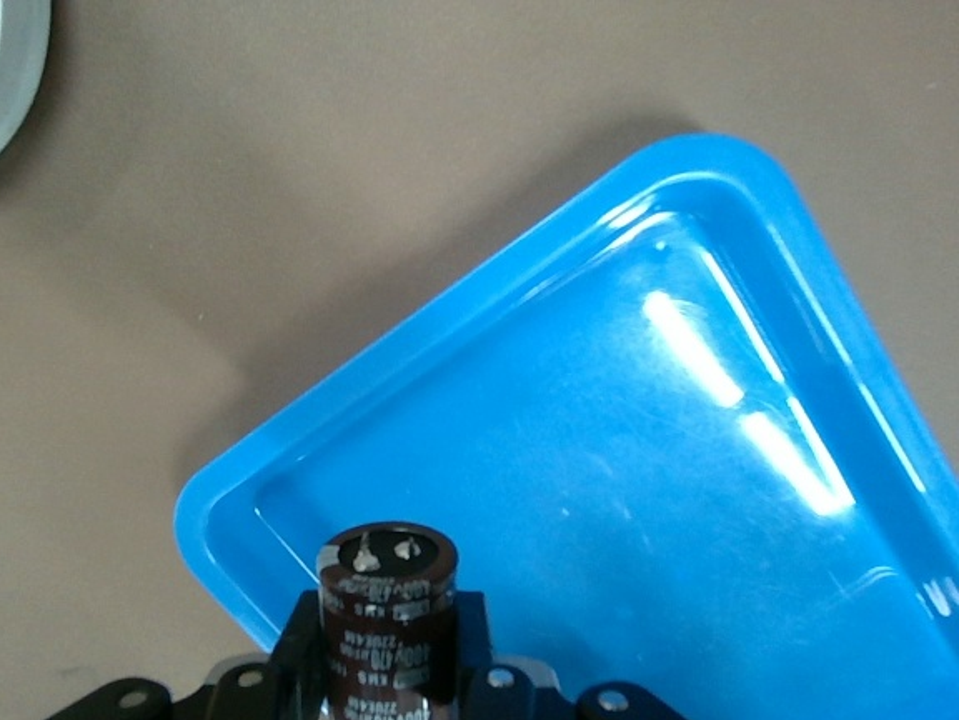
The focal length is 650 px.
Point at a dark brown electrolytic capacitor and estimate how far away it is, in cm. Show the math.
Pixel: (388, 644)
Opposite edges: (327, 646), (455, 646)
Size in pixels = 455 - 327 = 128 px
Physical size ≈ 2.8 cm
Distance from the camera = focal length · physical size / size in pixels = 650 · 2.8 / 128 = 14.2 cm
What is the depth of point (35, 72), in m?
0.227
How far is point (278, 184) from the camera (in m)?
0.241
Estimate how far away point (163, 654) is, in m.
0.322
